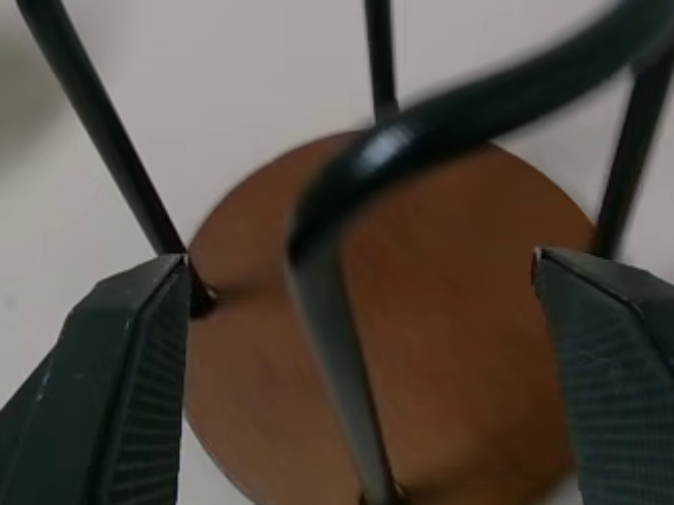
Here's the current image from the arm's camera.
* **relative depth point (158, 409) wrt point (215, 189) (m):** -0.14
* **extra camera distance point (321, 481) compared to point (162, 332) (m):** 0.09
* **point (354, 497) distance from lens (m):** 0.17
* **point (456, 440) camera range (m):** 0.18
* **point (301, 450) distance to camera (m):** 0.18
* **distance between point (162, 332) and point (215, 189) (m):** 0.14
